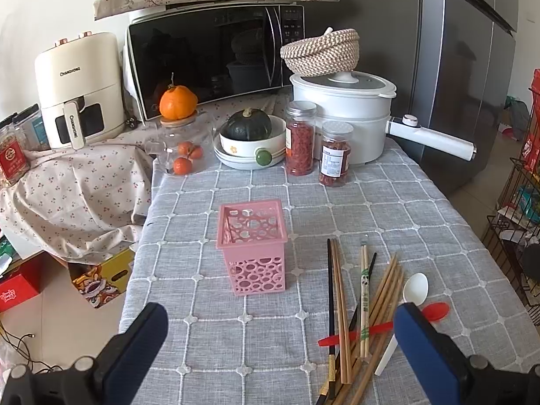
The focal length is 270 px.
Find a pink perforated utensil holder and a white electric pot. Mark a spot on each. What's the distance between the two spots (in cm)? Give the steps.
Pink perforated utensil holder: pixel (263, 263), depth: about 30.7 cm
White electric pot: pixel (358, 98), depth: about 44.7 cm
Gap in the image plane: about 32.7 cm
Depth gap = 44.7 - 30.7 = 14.0 cm
Straight-line distance = sqrt(gap in the image plane^2 + depth gap^2) = sqrt(32.7^2 + 14.0^2) = 35.6 cm
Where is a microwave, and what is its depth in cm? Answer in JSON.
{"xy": [219, 51], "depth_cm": 52.5}
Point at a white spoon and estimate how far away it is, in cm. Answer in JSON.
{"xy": [417, 285], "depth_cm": 32.8}
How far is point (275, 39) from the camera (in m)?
0.558
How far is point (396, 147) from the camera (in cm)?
63.1
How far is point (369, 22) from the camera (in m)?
0.567
